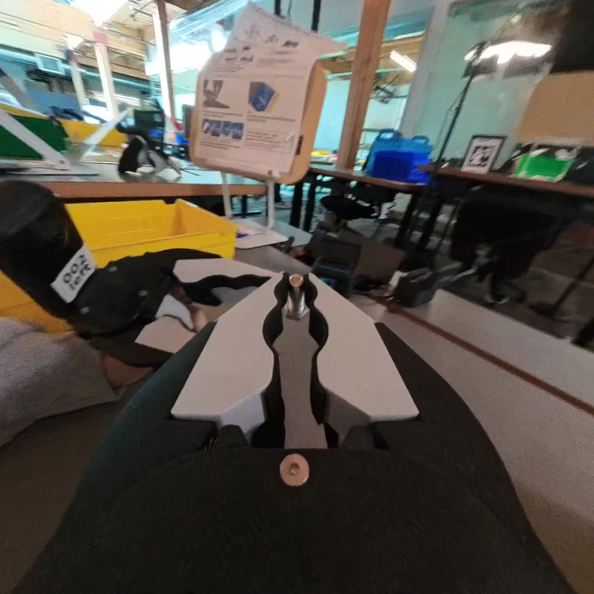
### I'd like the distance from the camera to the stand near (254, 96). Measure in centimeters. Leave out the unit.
55.9

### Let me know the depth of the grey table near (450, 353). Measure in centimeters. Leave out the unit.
35.6

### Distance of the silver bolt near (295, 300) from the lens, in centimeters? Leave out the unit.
14.1

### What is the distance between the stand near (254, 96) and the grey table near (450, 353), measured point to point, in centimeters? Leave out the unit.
65.0

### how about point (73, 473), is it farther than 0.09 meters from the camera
yes

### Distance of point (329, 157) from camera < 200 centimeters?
no

